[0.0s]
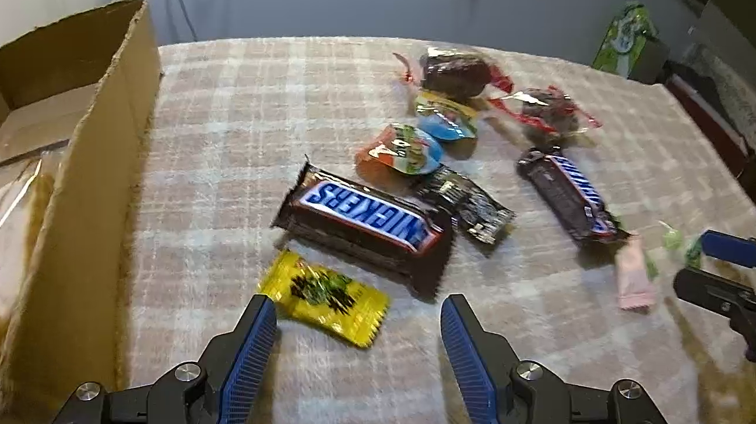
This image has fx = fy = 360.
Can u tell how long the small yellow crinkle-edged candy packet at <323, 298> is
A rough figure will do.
5 centimetres
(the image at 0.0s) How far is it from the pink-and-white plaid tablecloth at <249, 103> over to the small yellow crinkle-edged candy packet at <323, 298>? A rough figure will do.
14 centimetres
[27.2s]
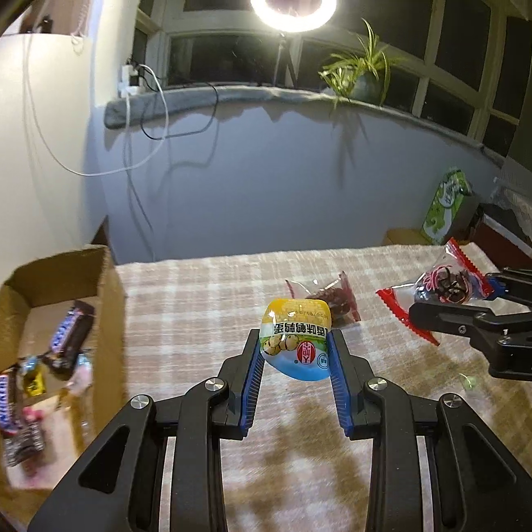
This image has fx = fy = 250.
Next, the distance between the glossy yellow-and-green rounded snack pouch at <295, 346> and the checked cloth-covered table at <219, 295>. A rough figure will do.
17 centimetres
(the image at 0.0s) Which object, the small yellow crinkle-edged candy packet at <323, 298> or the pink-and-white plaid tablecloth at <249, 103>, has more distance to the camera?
the pink-and-white plaid tablecloth
